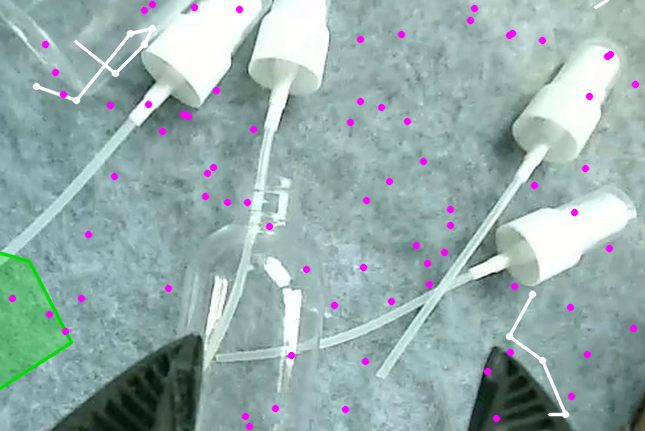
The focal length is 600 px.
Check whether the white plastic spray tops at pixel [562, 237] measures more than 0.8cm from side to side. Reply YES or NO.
YES
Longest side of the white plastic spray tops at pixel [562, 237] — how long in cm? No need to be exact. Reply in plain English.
Approximately 5cm.
